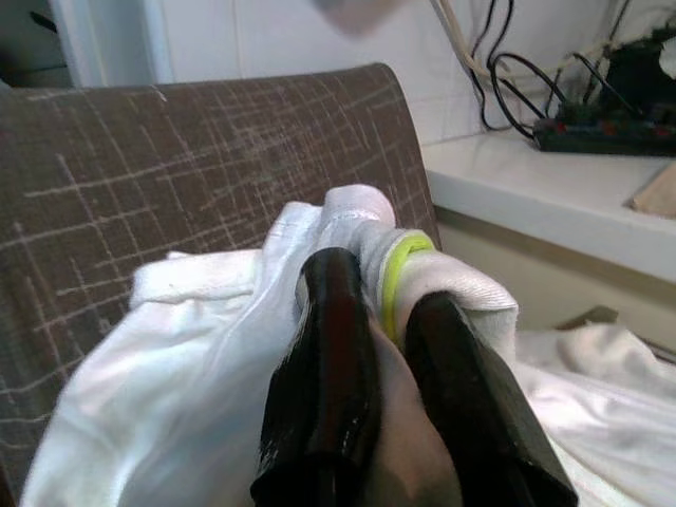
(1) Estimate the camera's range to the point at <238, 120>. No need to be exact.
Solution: Roughly 30 centimeters from the viewpoint.
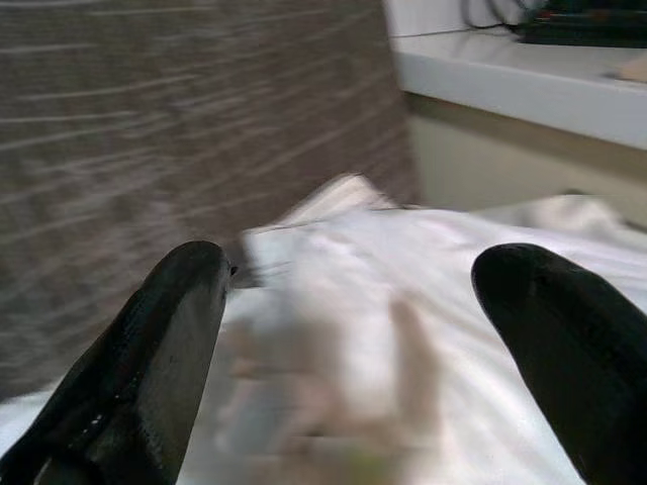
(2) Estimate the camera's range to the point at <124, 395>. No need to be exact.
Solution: Roughly 6 centimeters from the viewpoint.
